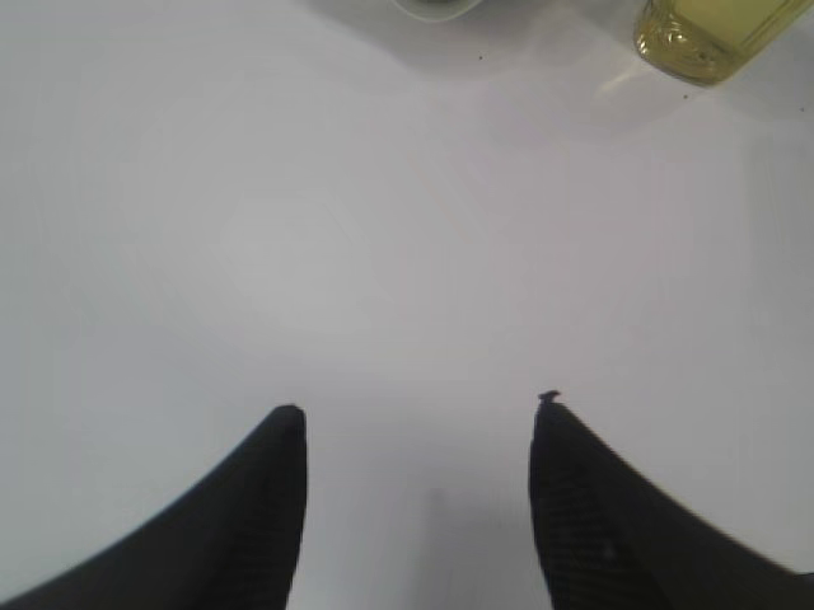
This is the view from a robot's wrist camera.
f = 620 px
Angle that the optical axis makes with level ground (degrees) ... 84 deg
